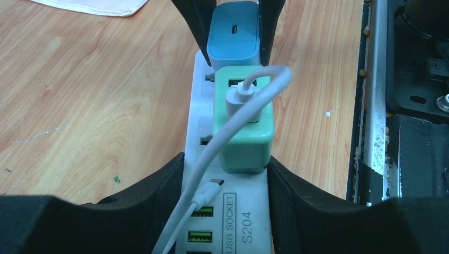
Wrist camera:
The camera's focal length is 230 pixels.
<question>Say how far the tool tip is from the green plug. Reply in plain English.</question>
<answer>That's about 5.2 centimetres.</answer>
<question>fingers to the white power strip how far
Reply in plain English.</question>
<answer>4.6 centimetres away.</answer>
